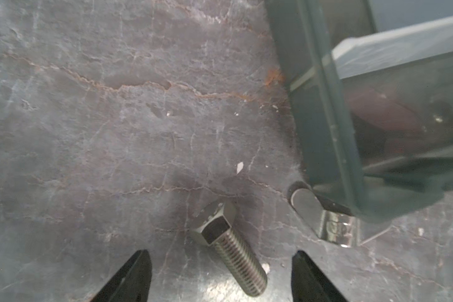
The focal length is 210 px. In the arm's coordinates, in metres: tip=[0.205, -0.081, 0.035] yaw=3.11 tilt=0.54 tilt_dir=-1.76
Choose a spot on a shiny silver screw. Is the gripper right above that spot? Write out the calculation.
Shiny silver screw: pixel (234, 255)
Going straight down, the gripper lands at: (214, 251)
Error right in the image ≈ 0.010 m
Error up in the image ≈ -0.003 m
Image right, in the arm's axes = (cos(yaw), sin(yaw)) = (cos(3.11), sin(3.11)) = (-1.000, 0.032)
Image up, in the arm's axes = (-sin(yaw), cos(yaw)) = (-0.032, -1.000)
Move = error right · image right + error up · image up = 0.010 · (-1.000, 0.032) + (-0.003) · (-0.032, -1.000) = (-0.010, 0.003) m
Goal = tip + move = (0.205, -0.081) + (-0.010, 0.003) = (0.195, -0.078) m
Distance to move = √((-0.010)² + 0.003²) = 0.010 m
Lined up (within 0.02 m)? 0.010 < 0.02, so yes
